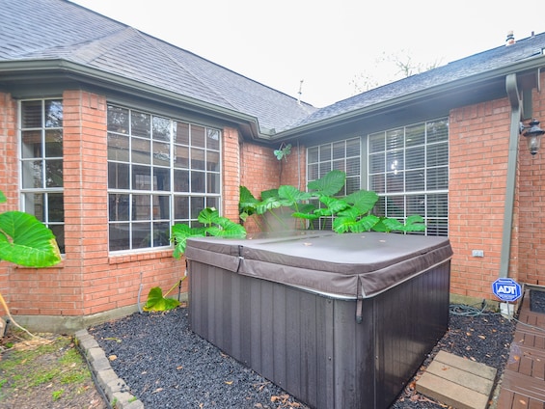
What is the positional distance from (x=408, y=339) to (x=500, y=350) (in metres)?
1.30

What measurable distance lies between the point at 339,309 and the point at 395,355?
2.53 ft

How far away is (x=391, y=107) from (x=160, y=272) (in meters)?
4.32

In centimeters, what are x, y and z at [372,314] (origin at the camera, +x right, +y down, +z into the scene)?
(65, 72, 174)

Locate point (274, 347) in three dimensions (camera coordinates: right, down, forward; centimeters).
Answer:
(2, 115, 218)

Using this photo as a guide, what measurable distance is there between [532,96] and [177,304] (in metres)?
6.52

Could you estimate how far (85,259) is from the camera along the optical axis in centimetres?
328

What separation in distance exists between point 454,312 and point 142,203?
4.62m

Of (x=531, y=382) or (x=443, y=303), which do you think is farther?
(x=443, y=303)

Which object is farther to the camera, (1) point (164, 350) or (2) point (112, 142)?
(2) point (112, 142)

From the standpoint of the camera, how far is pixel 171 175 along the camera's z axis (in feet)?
13.9

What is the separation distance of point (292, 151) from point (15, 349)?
17.6ft

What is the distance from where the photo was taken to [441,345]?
9.17 feet

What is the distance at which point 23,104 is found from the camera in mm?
3407

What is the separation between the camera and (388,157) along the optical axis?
189 inches

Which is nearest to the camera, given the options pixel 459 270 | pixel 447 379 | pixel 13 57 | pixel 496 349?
pixel 447 379

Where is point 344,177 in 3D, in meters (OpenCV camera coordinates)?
(1.39, -0.53, 5.15)

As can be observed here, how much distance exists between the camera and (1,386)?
228 centimetres

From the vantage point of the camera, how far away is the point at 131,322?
3396 millimetres

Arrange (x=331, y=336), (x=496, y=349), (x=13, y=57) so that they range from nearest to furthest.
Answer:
1. (x=331, y=336)
2. (x=496, y=349)
3. (x=13, y=57)

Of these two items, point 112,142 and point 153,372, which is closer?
point 153,372

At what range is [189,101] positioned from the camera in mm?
4028

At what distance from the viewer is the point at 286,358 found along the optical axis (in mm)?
2085
